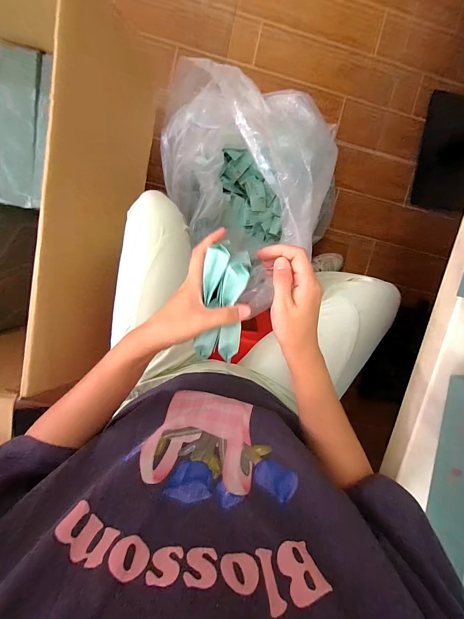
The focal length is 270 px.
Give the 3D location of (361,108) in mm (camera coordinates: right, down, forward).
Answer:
(452, -705, 960)

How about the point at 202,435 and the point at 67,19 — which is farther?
the point at 67,19

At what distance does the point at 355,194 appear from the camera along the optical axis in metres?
1.065

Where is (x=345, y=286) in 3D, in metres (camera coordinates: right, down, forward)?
(0.246, -0.051, 0.595)

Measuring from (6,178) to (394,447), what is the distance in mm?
1023

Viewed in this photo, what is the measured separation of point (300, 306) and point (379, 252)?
96.8 cm

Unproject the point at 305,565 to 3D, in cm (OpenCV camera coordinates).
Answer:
(5.4, 18.7, 20.0)

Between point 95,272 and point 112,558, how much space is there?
0.523 m

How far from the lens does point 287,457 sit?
29.7 centimetres

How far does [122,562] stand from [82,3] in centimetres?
74.1

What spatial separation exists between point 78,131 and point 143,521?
59.4 centimetres

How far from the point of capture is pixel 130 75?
580 millimetres

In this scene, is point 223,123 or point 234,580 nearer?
point 234,580

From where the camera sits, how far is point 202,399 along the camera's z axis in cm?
35.1

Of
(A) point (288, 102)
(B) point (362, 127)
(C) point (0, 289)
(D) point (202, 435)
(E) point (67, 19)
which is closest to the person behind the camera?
(D) point (202, 435)

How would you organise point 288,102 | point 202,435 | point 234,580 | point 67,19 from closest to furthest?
point 234,580 → point 202,435 → point 67,19 → point 288,102

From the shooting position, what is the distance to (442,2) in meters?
0.920

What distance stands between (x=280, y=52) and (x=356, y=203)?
587mm

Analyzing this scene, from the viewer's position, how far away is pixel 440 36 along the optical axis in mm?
958

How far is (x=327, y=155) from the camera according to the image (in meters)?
0.591

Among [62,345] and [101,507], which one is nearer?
[101,507]

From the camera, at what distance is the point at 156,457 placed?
26.6cm

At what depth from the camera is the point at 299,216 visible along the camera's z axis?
0.566 meters
